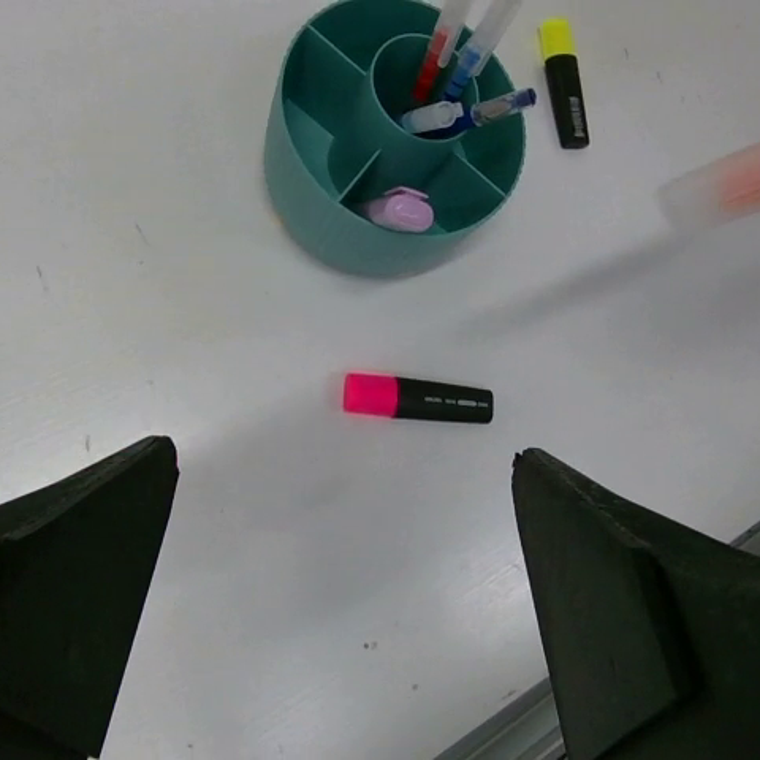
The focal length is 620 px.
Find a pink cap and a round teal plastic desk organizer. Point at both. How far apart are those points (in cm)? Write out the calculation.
Pink cap: pixel (371, 395), depth ≈ 40.1 cm
Round teal plastic desk organizer: pixel (339, 151), depth ≈ 38.0 cm
Difference in the image plane ≈ 15.1 cm
Depth difference = 40.1 - 38.0 = 2.1 cm
Distance = √(difference in the image plane² + depth difference²) = √(15.1² + 2.1²) = 15.2 cm
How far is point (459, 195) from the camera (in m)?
0.381
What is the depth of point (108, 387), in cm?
36.9
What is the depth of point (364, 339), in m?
0.421
